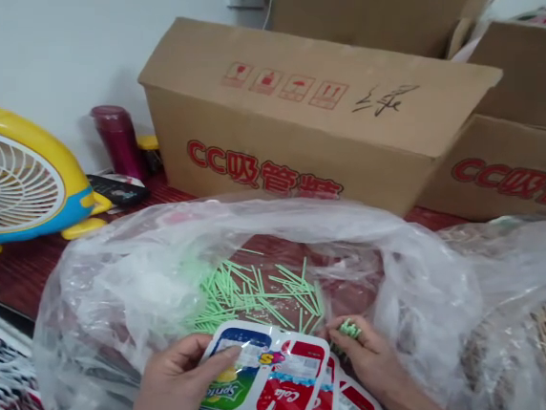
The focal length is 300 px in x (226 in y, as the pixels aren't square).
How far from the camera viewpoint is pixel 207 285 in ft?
1.420

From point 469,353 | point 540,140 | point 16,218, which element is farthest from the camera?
point 540,140

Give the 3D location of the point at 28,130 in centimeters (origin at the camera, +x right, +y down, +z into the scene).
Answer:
(-31.3, -12.3, 42.0)

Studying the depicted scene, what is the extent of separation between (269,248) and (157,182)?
1.150 feet

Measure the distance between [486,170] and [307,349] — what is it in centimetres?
56.9

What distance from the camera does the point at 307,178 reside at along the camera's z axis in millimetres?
468

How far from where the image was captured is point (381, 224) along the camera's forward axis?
36.0 cm

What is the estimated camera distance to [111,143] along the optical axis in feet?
2.100

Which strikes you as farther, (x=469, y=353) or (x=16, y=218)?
(x=16, y=218)

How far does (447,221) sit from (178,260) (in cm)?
60.0

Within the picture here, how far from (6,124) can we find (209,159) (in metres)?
0.264

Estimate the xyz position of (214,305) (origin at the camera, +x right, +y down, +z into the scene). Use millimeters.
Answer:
(-86, 190, 405)

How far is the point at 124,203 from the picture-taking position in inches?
23.47

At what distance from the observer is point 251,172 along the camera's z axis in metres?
0.522

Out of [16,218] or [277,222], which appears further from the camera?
[16,218]

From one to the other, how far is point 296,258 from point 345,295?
0.395 ft

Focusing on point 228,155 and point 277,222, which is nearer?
point 277,222

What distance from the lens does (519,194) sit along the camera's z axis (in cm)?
61.0

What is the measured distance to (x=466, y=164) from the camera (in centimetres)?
61.8

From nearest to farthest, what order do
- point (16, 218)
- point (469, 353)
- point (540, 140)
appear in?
point (469, 353), point (16, 218), point (540, 140)

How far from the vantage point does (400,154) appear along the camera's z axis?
1.244 feet

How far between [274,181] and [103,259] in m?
0.291

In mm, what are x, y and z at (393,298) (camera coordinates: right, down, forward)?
(164, 167, 381)
